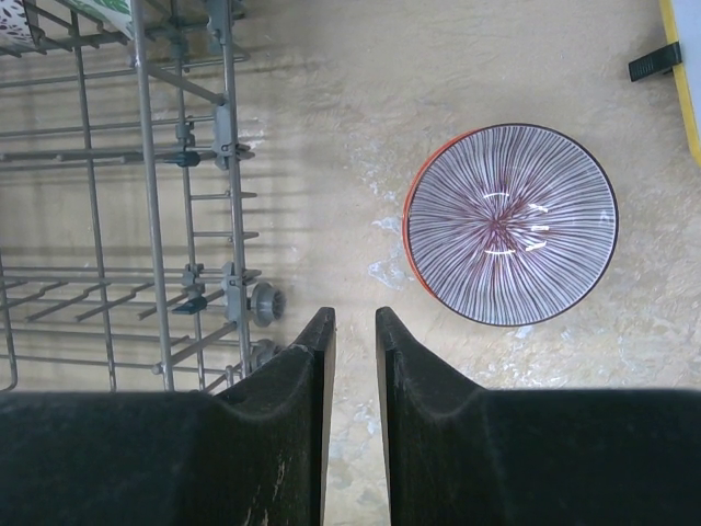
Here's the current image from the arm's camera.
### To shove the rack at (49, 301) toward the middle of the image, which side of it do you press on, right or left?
Left.

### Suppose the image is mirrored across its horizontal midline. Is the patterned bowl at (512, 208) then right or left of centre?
Right.

